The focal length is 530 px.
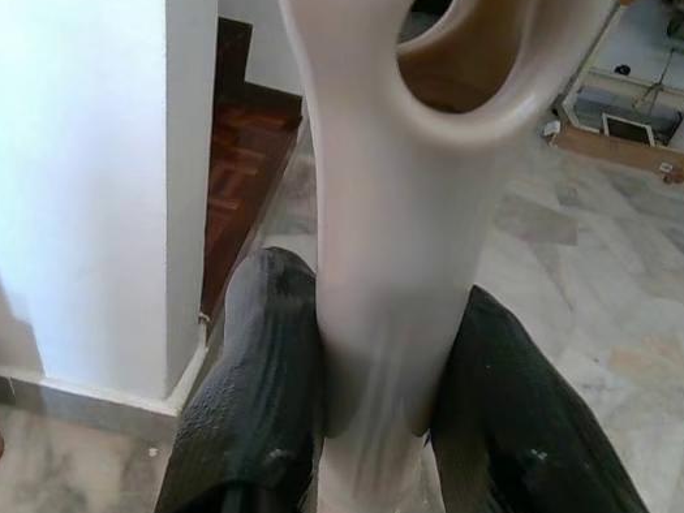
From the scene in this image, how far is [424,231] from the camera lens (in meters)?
0.060

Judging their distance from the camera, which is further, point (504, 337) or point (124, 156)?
point (124, 156)

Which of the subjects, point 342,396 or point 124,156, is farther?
point 124,156

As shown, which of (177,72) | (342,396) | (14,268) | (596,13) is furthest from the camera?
(14,268)

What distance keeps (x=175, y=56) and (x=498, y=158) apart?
572 millimetres

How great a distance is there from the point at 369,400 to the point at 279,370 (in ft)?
0.063

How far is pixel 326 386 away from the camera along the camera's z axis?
0.079 metres

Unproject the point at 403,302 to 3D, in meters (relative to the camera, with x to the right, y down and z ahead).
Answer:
(0.008, 0.006, 0.066)

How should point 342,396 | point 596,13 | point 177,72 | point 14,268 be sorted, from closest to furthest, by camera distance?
point 596,13 < point 342,396 < point 177,72 < point 14,268

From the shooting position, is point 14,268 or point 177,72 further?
point 14,268

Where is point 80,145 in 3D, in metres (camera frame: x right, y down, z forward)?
(-0.303, -0.129, 0.602)

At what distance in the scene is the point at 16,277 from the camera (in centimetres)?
74.0

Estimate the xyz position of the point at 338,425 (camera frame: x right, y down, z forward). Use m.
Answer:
(-0.001, 0.027, 0.084)

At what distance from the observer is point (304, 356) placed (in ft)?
0.227

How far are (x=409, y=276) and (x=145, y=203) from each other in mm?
628

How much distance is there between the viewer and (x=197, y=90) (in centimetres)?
64.5

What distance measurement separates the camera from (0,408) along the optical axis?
892 mm

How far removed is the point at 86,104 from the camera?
57.2cm

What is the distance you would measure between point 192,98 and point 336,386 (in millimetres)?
619

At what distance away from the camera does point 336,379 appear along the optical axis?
0.078 m

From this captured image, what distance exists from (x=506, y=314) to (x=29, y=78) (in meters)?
0.637

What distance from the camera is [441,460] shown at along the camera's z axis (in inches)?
3.20
